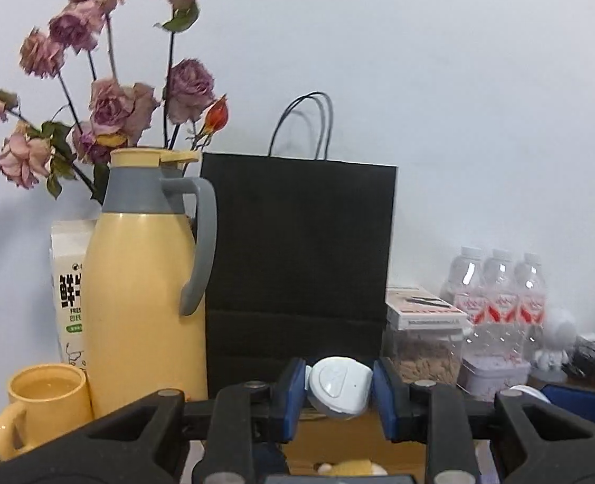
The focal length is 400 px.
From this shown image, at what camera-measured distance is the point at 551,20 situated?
1.907ft

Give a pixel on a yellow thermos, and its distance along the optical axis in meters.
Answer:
(145, 287), 0.348 meters

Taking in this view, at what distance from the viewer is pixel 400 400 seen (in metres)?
0.104

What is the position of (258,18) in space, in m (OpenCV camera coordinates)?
(-0.072, -0.364, 0.572)

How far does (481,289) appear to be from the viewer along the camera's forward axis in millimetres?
595

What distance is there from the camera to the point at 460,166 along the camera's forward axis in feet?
1.987

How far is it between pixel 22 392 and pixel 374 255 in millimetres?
456

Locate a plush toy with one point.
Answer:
(351, 468)

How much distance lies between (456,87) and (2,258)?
2.830 ft

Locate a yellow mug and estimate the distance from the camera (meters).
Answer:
[44,405], 0.305 meters

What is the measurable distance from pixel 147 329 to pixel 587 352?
73.4 centimetres

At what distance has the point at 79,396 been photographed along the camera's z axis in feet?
1.117

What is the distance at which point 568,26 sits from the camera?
58.3 cm

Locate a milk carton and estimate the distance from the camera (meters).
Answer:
(71, 287), 0.422 meters

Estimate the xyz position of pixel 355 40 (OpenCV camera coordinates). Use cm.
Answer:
(8.5, -32.9, 58.1)

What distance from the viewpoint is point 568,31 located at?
584mm

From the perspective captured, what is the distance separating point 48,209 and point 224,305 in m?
0.375

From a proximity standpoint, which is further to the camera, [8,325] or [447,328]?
[8,325]

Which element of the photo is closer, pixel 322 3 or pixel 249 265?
pixel 249 265

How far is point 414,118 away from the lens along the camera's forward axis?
23.47 inches

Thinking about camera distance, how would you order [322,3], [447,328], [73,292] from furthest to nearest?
[322,3] → [447,328] → [73,292]

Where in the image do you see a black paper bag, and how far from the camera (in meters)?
(299, 265), 0.501 meters

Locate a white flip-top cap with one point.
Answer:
(340, 387)
